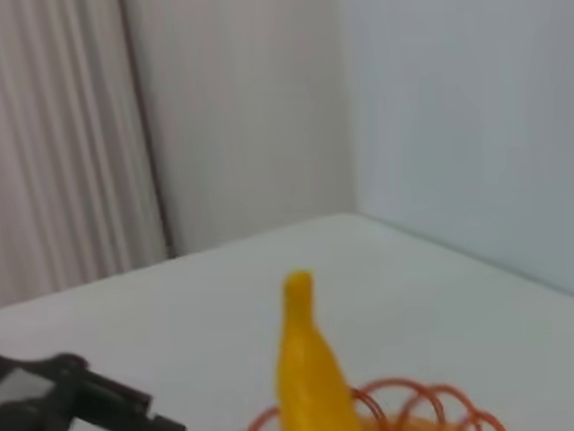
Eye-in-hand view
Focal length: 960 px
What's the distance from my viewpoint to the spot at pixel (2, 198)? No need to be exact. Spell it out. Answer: One hundred sixty-three centimetres.
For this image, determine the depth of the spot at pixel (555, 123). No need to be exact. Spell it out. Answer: Sixty-three centimetres.
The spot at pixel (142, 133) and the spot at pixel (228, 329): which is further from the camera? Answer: The spot at pixel (142, 133).
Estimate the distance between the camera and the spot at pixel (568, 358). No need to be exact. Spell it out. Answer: Fifty-five centimetres.
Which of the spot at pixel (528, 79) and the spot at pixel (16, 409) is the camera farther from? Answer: The spot at pixel (528, 79).
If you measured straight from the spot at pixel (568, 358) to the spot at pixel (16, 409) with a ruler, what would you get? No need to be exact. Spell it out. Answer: Thirty-one centimetres.
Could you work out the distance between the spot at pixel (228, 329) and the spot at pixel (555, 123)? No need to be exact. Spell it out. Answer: Twenty-six centimetres.
